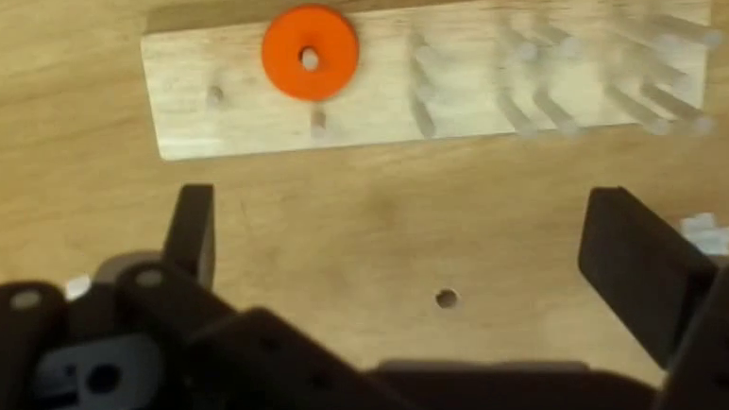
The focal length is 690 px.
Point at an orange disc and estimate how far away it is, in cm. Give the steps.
Position in the image: (326, 83)
Opposite edges: (261, 53), (359, 53)
Span in the image = 359 - 261 = 98 px
Real span ~ 3.7 cm
Distance = focal length * real span / span in the image = 690 * 3.7 / 98 = 26.1 cm
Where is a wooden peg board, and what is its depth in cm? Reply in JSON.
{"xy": [186, 130], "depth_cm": 28.9}
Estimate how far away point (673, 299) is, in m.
0.126
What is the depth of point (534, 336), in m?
0.317
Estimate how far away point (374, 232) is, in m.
0.308
